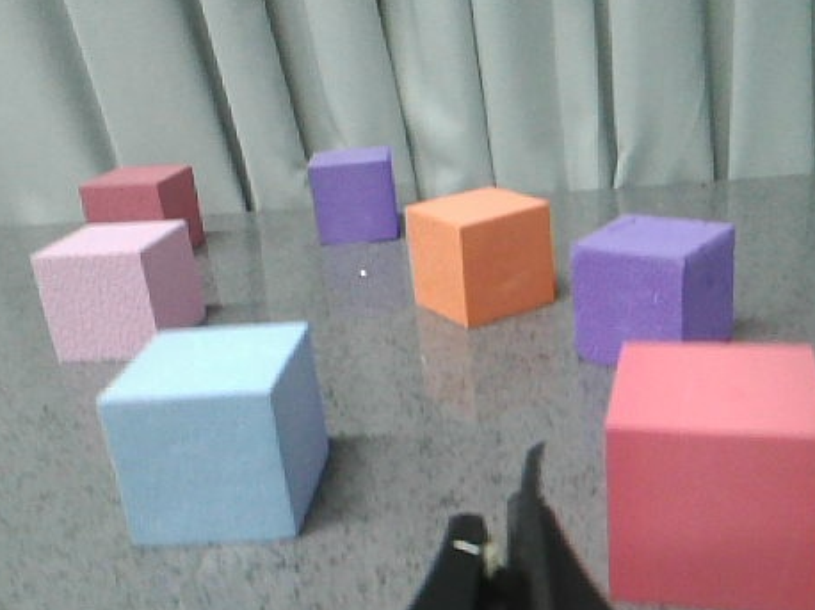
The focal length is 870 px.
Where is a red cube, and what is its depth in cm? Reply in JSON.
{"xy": [719, 429], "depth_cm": 24.0}
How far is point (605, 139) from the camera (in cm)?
76.0
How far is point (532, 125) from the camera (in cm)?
75.2
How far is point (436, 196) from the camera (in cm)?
77.7
